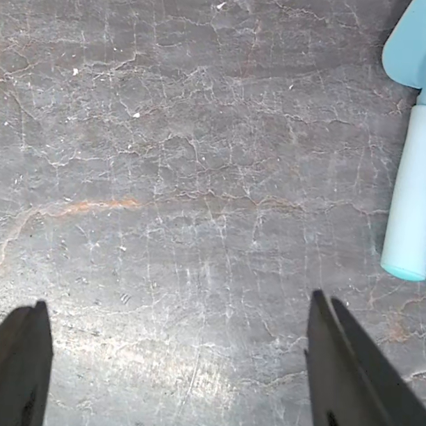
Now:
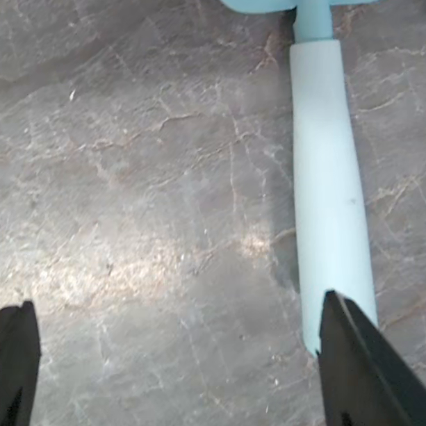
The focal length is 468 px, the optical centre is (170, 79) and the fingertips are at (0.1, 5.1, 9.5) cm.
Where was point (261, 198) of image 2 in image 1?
[371, 185]
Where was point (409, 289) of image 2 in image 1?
out of view
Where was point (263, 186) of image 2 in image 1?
[375, 178]
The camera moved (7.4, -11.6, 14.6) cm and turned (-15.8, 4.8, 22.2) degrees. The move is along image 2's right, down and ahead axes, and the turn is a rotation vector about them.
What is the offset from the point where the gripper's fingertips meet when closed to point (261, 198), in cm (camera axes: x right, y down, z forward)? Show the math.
In image 1: (371, 185)
Lens distortion: small
Without the rotation = (371, 185) rotated by (15.8, -4.8, -22.2) degrees = (326, -17)
Parallax in y = -17 - 198 = -215 px
Pixels from centre = -17 - 79 = -96 px
Depth = (focal length × move down - pixels from centre × move ahead) / parallax = (468 × (-11.6) - (-96) × 14.6) / (-215) = (-5428.8 - (-1401.6)) / (-215) = -4027.2 / (-215) = 18.7 cm
Right of the camera ≈ 3.6 cm
Down from the camera ≈ 4.4 cm
Offset = (right, down, depth) - fingertips = (3.6, 4.4, 18.7) - (0.1, 5.1, 9.5) = (3.5, -0.7, 9.2) cm
Between the fingers? no
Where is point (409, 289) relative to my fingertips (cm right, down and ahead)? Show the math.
In image 1: out of view, so can't triangulate
Depth by eye ≈ 19.1 cm
Right of the camera ≈ 9.8 cm
Down from the camera ≈ 8.0 cm
Offset = (right, down, depth) - fingertips = (9.8, 8.0, 19.1) - (0.1, 5.1, 9.5) = (9.7, 2.9, 9.6) cm
Between the fingers? no
